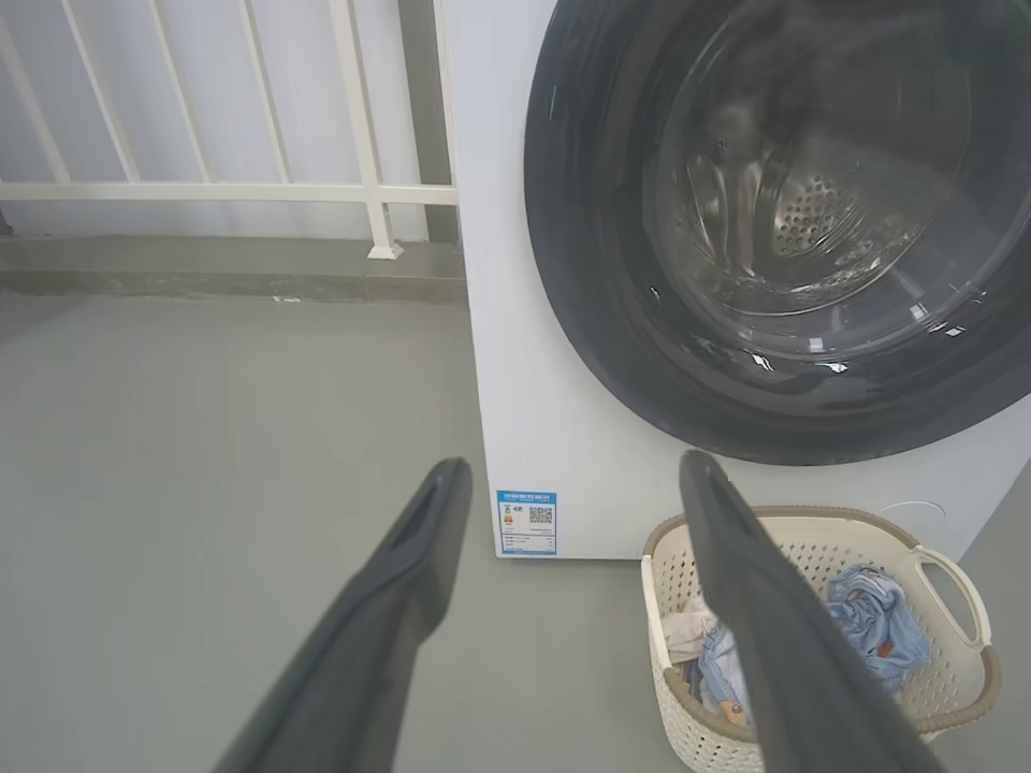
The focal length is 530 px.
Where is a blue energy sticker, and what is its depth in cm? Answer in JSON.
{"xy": [526, 508], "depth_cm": 57.3}
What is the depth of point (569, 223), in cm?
38.2
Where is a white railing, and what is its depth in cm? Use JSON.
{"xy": [363, 132], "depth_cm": 105.0}
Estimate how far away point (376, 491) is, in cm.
72.8
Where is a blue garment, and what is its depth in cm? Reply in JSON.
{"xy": [870, 613], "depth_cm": 50.4}
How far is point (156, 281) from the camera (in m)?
1.148
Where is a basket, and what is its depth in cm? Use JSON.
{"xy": [827, 538], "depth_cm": 57.4}
